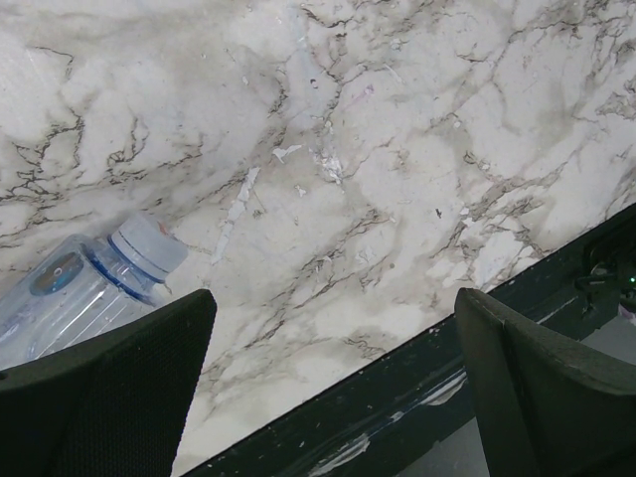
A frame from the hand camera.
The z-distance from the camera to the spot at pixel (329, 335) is 309 mm.
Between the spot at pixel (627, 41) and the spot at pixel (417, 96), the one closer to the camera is the spot at pixel (417, 96).
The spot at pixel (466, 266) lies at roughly 346 mm from the camera.
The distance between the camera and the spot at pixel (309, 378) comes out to 312 mm.
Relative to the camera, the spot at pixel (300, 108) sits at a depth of 254 mm.
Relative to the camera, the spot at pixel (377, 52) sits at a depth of 264 mm.
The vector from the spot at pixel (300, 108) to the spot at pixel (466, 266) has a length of 189 mm.
